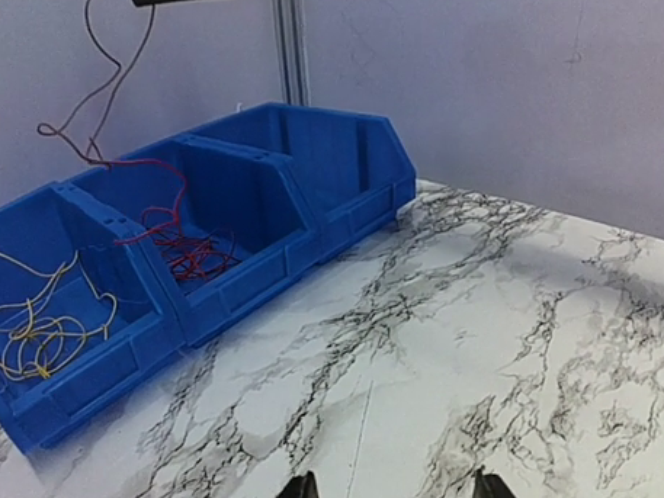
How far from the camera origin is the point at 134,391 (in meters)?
0.358

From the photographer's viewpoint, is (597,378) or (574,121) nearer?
(597,378)

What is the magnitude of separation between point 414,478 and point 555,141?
454 millimetres

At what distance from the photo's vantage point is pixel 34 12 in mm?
450

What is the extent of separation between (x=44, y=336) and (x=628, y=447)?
1.612 ft

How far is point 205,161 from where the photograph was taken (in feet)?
1.661

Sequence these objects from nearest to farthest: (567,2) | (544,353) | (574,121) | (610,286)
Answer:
(544,353) → (610,286) → (567,2) → (574,121)

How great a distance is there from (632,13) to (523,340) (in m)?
0.379

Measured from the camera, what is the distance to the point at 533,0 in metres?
0.490

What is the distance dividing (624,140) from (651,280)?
19.0 cm

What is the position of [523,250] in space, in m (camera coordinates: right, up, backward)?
(0.193, -0.002, -0.469)

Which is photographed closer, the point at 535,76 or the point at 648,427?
the point at 648,427

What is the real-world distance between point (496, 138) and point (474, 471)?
1.508ft

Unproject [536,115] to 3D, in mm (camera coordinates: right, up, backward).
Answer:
(251, 167, -554)

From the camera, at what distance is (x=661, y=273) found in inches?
15.79

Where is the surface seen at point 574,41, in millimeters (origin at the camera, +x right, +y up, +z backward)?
(274, 241, -480)

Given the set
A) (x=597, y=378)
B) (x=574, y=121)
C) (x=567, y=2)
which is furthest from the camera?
(x=574, y=121)

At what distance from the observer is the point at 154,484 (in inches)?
11.09

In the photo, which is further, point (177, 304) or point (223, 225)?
point (223, 225)

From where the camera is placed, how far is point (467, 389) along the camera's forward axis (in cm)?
32.5

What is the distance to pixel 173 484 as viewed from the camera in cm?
28.1

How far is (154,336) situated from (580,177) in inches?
20.01

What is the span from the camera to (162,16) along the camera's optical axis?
1.902 feet
